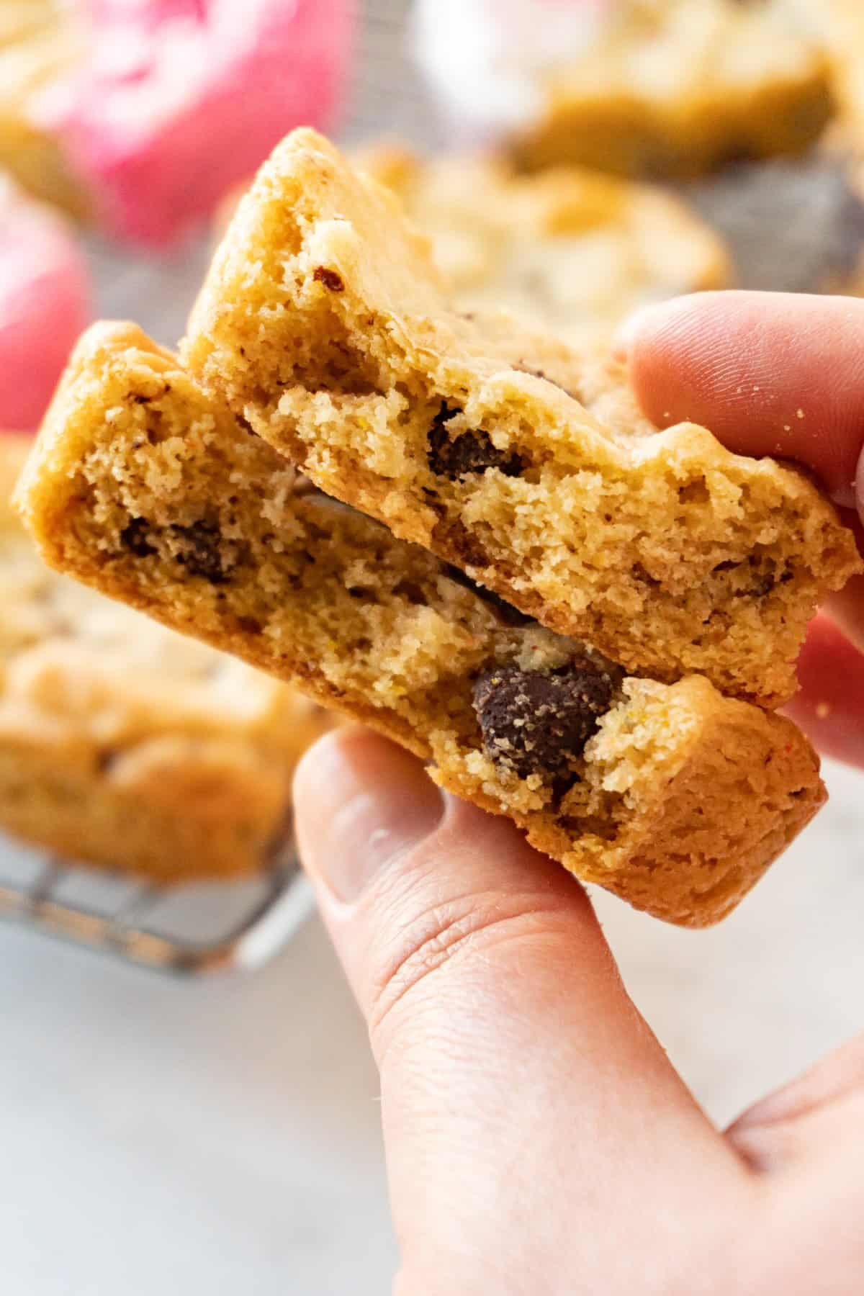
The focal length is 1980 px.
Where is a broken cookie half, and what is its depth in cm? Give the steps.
Location: (407, 643)
Opposite edges: (45, 429), (770, 857)
Apparent size = √((770 − 45)² + (857 − 429)²) = 842 px
Real size ≈ 7.7 cm
Depth = focal length × real size ÷ apparent size = 1980 × 7.7 ÷ 842 = 18.1 cm
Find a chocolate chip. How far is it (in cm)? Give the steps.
Location: (541, 714)
Opposite edges: (483, 735), (613, 688)
Apparent size = √((613 − 483)² + (735 − 688)²) = 138 px
Real size ≈ 1.2 cm
Depth = focal length × real size ÷ apparent size = 1980 × 1.2 ÷ 138 = 17.2 cm
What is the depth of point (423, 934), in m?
0.181
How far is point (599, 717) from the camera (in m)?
0.176
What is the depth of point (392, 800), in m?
0.197
